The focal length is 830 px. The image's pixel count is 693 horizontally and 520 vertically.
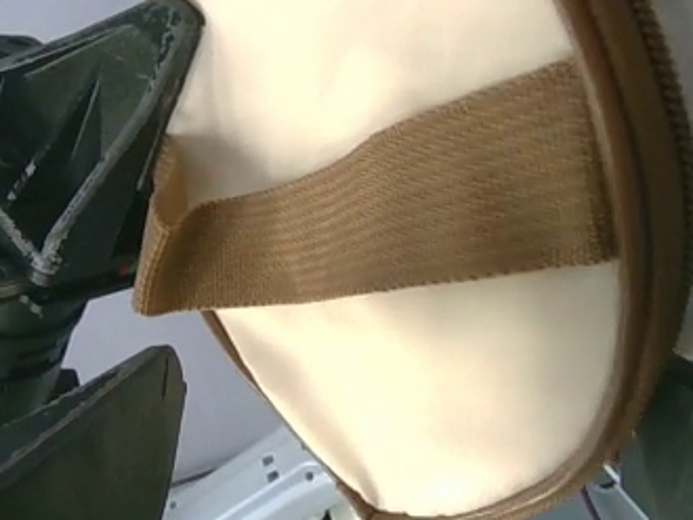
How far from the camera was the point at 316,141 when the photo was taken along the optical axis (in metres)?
0.15

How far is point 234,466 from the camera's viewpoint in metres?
0.53

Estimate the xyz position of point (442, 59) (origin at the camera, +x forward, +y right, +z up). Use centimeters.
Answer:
(12.0, 1.4, 2.9)

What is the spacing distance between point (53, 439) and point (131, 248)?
0.483ft

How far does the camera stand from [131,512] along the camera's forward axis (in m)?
0.12

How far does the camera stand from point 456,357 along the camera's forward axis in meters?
0.13

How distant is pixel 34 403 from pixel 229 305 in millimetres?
164

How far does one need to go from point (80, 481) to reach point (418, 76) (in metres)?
0.07

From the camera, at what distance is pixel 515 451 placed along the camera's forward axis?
0.424ft

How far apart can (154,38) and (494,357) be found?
0.13 m

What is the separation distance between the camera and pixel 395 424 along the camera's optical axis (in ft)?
0.50

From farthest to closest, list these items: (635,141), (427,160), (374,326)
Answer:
(374,326), (427,160), (635,141)

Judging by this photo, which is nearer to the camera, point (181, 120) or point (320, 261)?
point (320, 261)

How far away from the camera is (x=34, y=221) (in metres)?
0.23

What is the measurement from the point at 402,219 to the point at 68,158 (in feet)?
0.45

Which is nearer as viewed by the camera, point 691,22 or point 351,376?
point 691,22

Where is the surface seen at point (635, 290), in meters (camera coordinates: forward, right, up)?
(0.104, 0.037, -0.004)

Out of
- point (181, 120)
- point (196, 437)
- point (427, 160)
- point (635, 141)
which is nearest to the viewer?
point (635, 141)

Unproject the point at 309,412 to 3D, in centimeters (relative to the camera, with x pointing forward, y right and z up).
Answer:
(17.7, -0.8, -3.2)

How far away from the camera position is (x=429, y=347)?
138 mm

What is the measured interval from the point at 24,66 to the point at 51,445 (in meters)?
0.16

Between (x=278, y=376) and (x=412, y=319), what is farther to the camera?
(x=278, y=376)

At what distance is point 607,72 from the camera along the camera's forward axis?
97 millimetres
